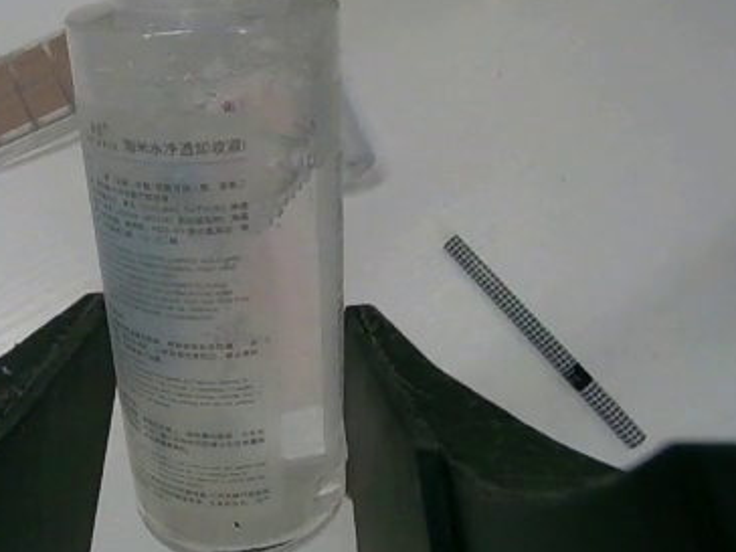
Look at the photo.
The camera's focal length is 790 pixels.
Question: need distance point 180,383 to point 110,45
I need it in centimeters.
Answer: 5.0

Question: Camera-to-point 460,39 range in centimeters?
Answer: 45.0

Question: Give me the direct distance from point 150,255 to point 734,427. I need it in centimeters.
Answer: 37.0

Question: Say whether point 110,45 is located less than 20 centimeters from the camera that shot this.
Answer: Yep

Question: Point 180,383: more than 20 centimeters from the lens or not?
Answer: Nope

